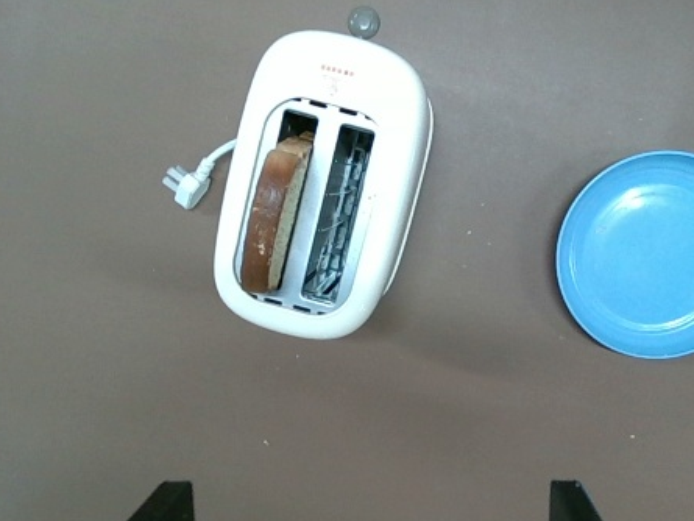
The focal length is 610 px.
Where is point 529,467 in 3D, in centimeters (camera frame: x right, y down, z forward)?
(18.9, 21.5, 60.8)

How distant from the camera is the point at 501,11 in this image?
1.811 feet

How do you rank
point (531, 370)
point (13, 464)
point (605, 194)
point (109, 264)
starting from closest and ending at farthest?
point (605, 194) < point (531, 370) < point (109, 264) < point (13, 464)

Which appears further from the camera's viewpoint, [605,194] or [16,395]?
[16,395]

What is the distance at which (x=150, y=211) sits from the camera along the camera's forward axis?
62.7 cm

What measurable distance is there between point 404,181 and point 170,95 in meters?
0.291

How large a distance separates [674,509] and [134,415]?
22.67 inches

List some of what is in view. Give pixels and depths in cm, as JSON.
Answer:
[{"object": "blue plate", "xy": [662, 253], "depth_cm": 55.1}, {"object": "toaster", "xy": [326, 181], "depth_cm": 43.9}]

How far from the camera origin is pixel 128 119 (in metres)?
0.617

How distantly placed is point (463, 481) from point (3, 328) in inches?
19.97

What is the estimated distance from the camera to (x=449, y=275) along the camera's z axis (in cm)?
59.3

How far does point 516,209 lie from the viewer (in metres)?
0.575

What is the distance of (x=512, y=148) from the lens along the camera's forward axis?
0.568 m

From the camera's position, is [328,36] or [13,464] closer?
[328,36]

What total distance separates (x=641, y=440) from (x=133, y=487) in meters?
0.541

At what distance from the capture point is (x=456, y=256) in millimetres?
590

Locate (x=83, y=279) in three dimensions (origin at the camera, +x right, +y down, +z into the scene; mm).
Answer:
(-268, 20, 648)

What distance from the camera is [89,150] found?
0.628m
